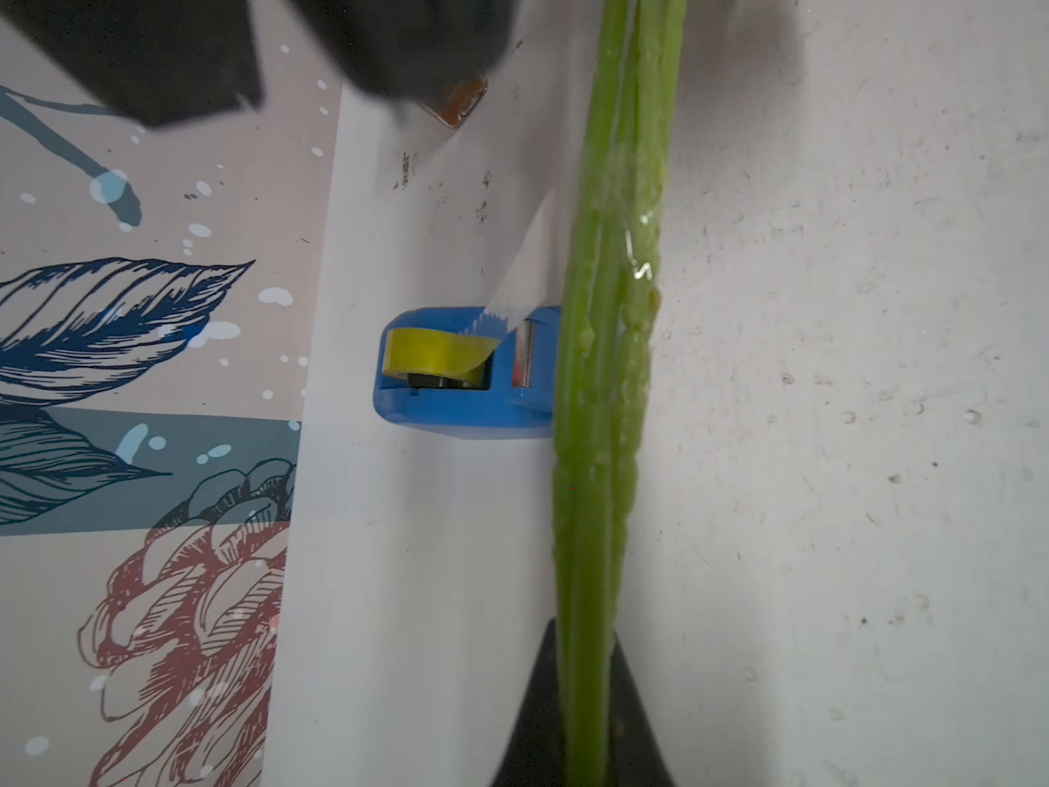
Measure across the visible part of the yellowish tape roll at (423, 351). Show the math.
Real span ≈ 4.5 cm
Edges: (385, 351), (485, 361)
Span in the image = sqrt((485 - 385)^2 + (361 - 351)^2) = 100 px
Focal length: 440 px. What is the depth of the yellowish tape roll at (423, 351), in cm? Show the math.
Depth = focal length * real span / span in the image = 440 * 4.5 / 100 = 19.8 cm
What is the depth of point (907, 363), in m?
0.132
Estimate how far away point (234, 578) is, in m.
0.385
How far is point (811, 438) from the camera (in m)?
0.144
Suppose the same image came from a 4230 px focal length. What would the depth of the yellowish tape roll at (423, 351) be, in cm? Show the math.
Depth = focal length * real span / span in the image = 4230 * 4.5 / 100 = 190.3 cm
